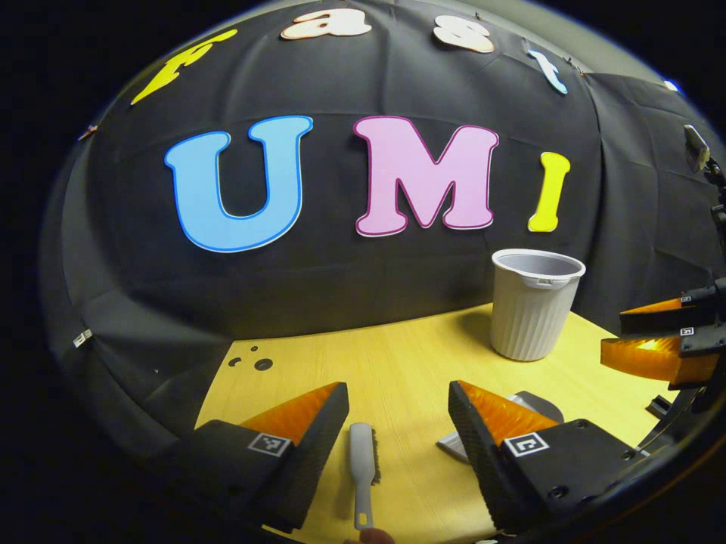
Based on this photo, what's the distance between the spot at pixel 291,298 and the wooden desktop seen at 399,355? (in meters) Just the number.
0.299
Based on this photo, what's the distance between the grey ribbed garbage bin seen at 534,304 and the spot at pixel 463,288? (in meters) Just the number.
0.239
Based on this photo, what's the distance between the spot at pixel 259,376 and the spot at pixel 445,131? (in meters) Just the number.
0.755
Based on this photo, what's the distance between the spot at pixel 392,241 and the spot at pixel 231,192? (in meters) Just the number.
0.368
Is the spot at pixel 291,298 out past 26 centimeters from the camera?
yes
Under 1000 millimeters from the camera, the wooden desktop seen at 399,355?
yes
